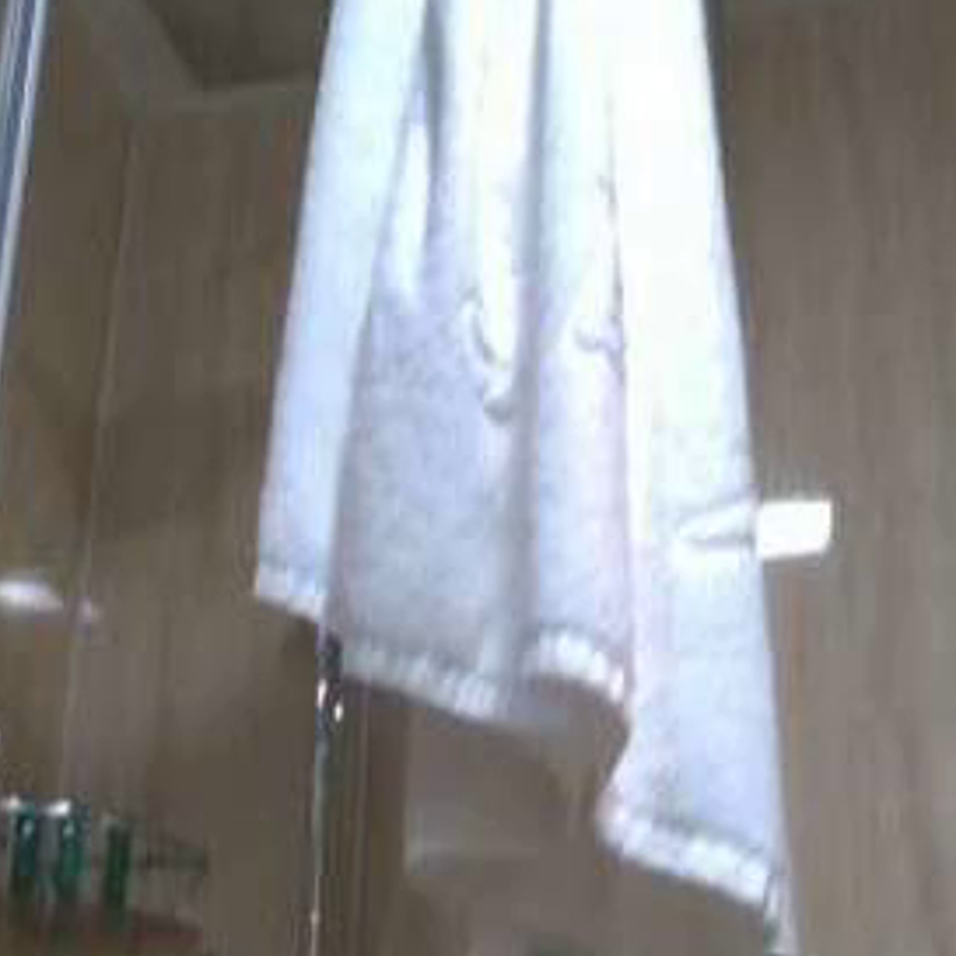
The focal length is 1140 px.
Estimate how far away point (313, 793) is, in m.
1.44
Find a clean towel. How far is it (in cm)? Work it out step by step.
Pixel: (509, 488)
Edge pixels: (273, 420), (744, 376)
Size in the image = sqrt((744 - 273)**2 + (420 - 376)**2) = 473 px
Actual size ~ 26.2 cm
Depth = focal length * actual size / size in the image = 1140 * 26.2 / 473 = 63.1 cm
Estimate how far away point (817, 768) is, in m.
1.28
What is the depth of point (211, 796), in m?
1.48
